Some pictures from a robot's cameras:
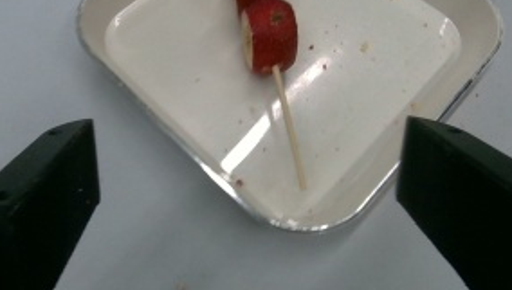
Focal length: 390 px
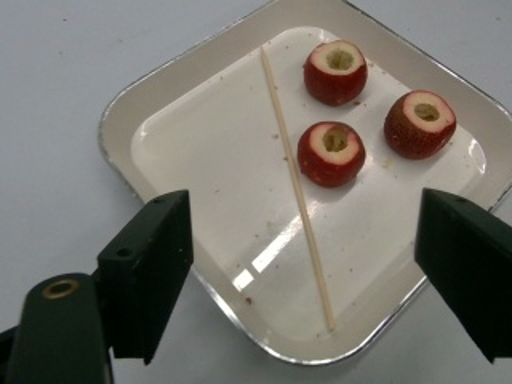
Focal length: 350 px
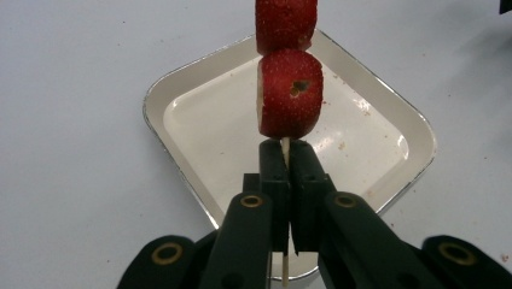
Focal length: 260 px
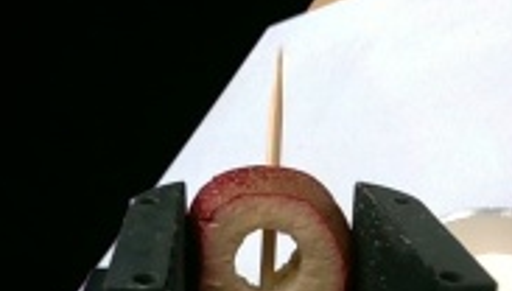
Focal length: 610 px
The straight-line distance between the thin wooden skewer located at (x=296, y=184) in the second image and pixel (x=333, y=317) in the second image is 6 cm.
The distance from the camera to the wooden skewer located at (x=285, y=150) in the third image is 9 cm.
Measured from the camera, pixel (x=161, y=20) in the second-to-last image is 23 cm away.
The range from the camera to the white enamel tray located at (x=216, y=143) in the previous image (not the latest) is 17 cm.
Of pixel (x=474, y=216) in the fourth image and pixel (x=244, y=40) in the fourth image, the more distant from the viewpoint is pixel (x=244, y=40) in the fourth image.
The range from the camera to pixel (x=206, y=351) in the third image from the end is 13 cm.
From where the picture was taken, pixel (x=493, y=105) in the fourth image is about 29 cm away.
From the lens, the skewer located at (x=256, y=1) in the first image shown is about 17 cm away.
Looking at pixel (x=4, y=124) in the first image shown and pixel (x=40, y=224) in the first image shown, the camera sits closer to pixel (x=40, y=224) in the first image shown.
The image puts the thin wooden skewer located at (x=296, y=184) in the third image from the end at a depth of 16 cm.
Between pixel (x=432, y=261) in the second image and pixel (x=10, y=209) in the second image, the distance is 17 cm.
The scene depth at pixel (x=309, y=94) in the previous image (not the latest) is 8 cm.
